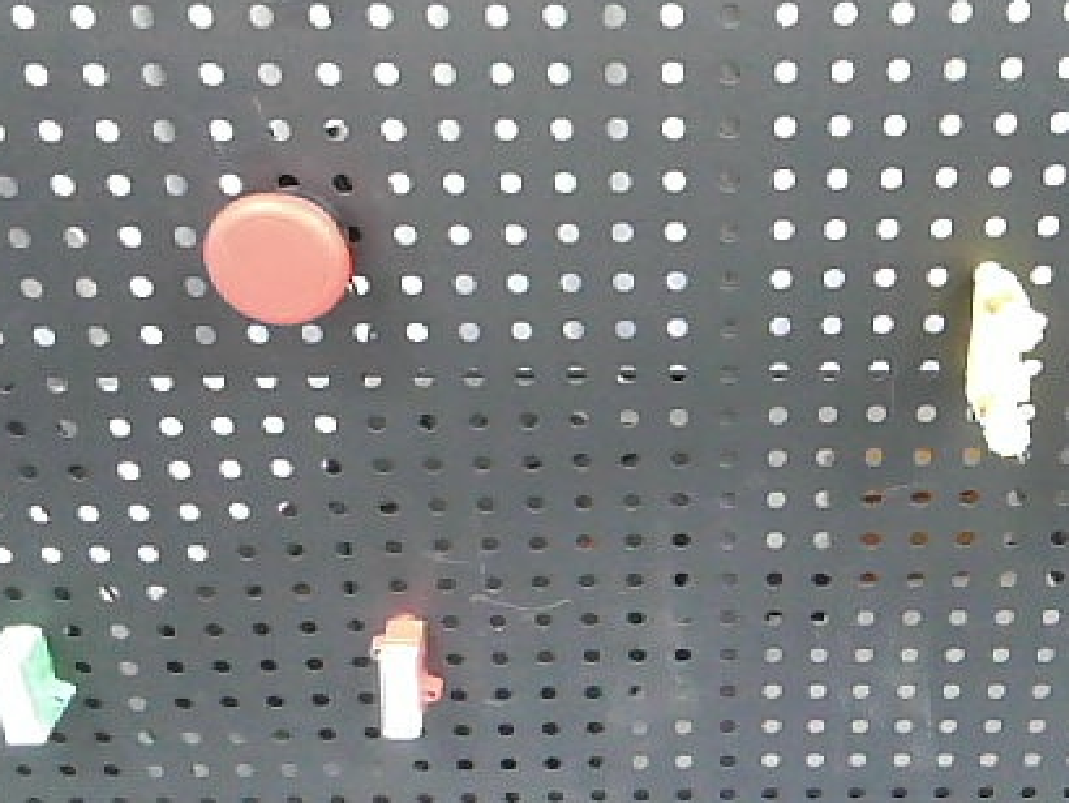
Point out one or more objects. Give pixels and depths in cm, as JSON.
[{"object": "black perforated pegboard panel", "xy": [673, 129], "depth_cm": 36.5}]
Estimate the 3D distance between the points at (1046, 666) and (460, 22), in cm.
29.0
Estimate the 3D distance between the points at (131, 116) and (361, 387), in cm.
10.1
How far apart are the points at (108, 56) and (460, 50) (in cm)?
9.7
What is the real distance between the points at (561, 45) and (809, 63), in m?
0.069
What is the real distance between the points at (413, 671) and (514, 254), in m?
0.149
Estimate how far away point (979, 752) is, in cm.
46.8
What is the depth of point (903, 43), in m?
0.356
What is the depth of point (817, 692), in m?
0.454
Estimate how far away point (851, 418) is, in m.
0.409
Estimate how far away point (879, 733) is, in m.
0.463
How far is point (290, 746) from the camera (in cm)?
46.3
